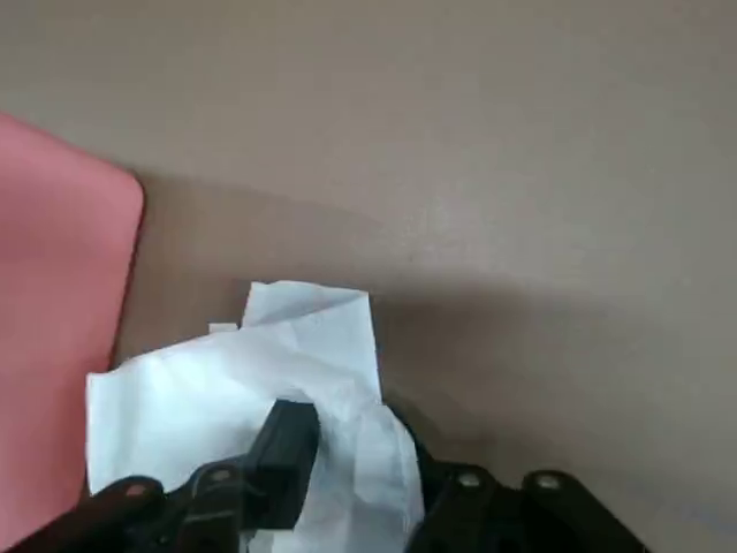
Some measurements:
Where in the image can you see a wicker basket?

I don't see a wicker basket.

Is a tissue in the frame? Yes or no?

yes

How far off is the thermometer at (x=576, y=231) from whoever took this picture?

This photo doesn't show any thermometer.

